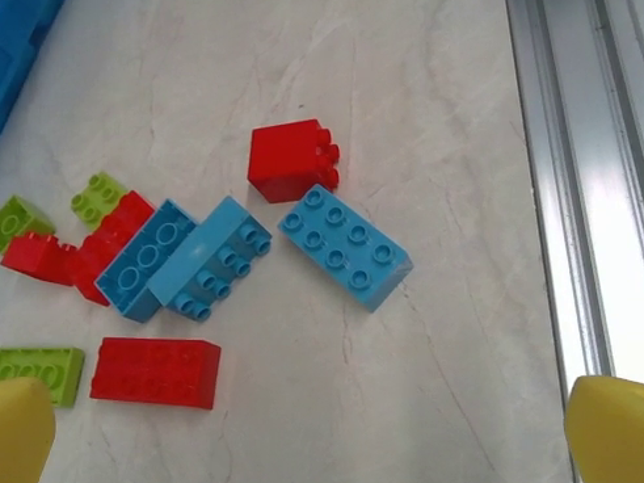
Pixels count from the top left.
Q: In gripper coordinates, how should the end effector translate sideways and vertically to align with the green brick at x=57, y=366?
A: left by 5.5 inches / down by 5.2 inches
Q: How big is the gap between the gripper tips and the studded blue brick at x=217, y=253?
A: approx. 7.0 inches
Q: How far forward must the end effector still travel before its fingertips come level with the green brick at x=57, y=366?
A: approx. 6.0 inches
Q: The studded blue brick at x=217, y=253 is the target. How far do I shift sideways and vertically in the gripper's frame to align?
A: left by 1.8 inches / down by 2.5 inches
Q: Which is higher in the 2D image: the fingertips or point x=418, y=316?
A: point x=418, y=316
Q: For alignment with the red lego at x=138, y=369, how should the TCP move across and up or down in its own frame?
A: left by 3.4 inches / down by 4.5 inches
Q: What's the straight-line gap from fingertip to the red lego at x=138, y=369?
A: approx. 7.7 inches
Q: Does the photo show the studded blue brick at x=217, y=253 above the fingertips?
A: yes
